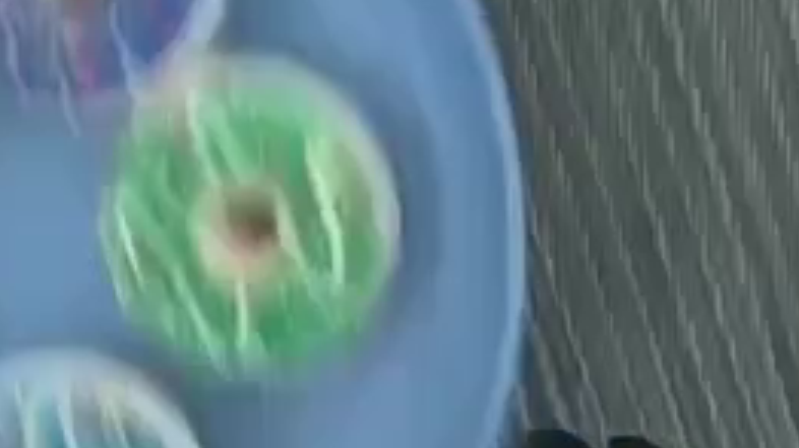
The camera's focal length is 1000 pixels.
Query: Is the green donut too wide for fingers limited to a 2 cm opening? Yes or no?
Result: Yes
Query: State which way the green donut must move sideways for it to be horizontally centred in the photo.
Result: Right
